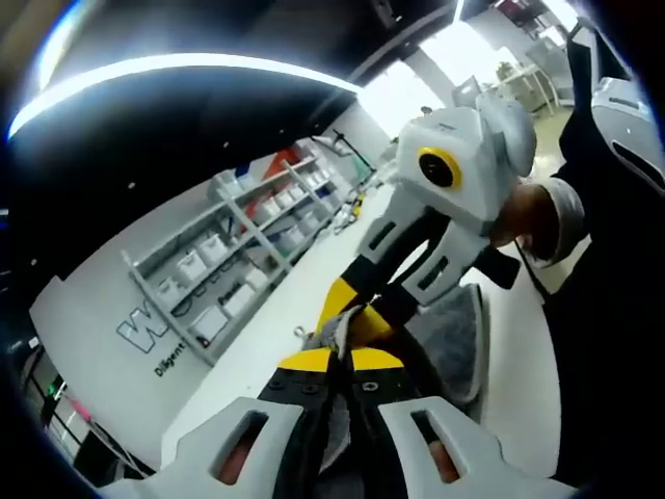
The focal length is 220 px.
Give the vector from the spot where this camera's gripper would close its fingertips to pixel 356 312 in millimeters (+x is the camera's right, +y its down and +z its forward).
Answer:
(15, -9, 10)

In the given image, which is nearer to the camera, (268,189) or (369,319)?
(369,319)

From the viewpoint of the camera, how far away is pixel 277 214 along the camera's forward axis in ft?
10.193

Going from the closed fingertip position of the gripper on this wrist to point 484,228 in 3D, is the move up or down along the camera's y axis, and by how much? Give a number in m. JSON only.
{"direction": "up", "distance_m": 0.062}

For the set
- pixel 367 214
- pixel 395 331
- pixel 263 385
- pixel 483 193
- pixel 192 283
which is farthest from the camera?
pixel 192 283

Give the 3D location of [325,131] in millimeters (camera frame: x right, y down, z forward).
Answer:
(-335, -3371, 5787)

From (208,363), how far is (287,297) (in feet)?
6.889

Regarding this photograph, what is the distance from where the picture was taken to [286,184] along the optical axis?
4156mm

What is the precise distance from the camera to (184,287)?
1913mm

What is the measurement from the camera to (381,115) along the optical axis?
4840 mm

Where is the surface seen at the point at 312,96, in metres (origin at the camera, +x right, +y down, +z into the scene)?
(-0.523, -3.156, 3.794)

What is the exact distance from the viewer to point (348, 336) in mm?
131

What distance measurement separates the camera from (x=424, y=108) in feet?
10.939

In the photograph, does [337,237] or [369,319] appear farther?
[337,237]

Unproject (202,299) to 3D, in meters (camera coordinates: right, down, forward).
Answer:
(-1.729, 0.677, 2.368)

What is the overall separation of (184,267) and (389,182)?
201.1 centimetres

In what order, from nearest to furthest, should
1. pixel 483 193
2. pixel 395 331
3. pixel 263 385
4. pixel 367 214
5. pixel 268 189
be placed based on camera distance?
pixel 483 193 → pixel 395 331 → pixel 263 385 → pixel 367 214 → pixel 268 189

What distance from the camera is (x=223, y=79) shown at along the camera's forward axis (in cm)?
184.0

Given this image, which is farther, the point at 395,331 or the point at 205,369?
the point at 205,369

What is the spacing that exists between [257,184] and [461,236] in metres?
3.406

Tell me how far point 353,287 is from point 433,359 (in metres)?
0.143

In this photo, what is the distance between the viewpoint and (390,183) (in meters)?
1.157

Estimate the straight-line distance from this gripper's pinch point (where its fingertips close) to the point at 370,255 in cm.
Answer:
5.8

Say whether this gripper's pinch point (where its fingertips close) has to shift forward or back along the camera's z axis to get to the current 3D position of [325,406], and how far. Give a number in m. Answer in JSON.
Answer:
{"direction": "back", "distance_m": 0.063}

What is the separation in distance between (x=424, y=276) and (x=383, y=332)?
0.043 meters

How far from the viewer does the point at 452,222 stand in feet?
0.429

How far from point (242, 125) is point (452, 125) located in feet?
12.482
